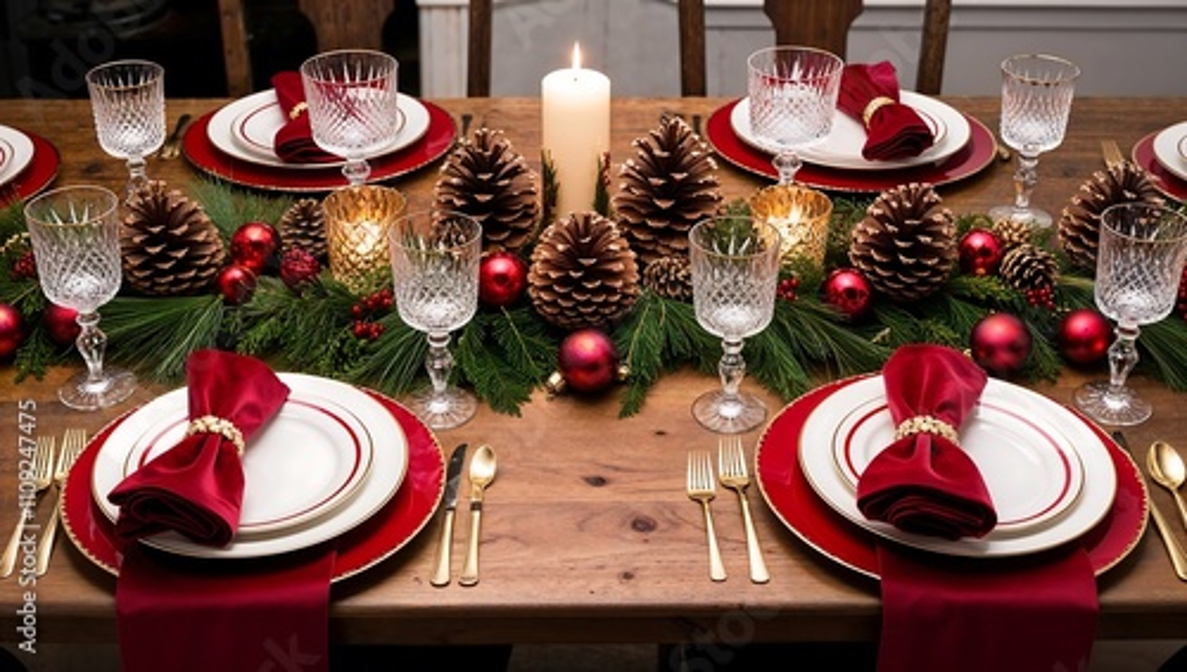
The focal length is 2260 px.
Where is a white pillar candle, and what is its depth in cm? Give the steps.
Position in the image: (575, 131)
Opposite edges: (575, 46), (575, 210)
Span in the image = 210 - 46 = 164 px
Actual span ≈ 16.2 cm
Distance = focal length * actual span / span in the image = 2260 * 16.2 / 164 = 223.2 cm
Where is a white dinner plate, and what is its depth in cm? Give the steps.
Position in the image: (283, 464)
Opposite edges: (93, 483), (407, 457)
Span in the image = sqrt((407 - 93)^2 + (483 - 457)^2) = 315 px
Actual span ≈ 27.1 cm
Distance = focal length * actual span / span in the image = 2260 * 27.1 / 315 = 194.4 cm
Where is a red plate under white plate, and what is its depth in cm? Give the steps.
Position in the image: (865, 544)
Opposite edges: (760, 478), (1145, 521)
Span in the image = sqrt((1145 - 760)^2 + (521 - 478)^2) = 387 px
Actual span ≈ 32.6 cm
Distance = focal length * actual span / span in the image = 2260 * 32.6 / 387 = 190.4 cm
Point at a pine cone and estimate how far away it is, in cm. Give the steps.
Position in the image: (665, 191)
Opposite edges: (644, 264), (682, 119)
Span in the image = sqrt((682 - 644)^2 + (264 - 119)^2) = 150 px
Actual span ≈ 14.8 cm
Distance = focal length * actual span / span in the image = 2260 * 14.8 / 150 = 223.0 cm
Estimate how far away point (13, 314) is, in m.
2.14
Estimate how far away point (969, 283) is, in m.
2.22
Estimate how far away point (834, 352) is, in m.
2.14
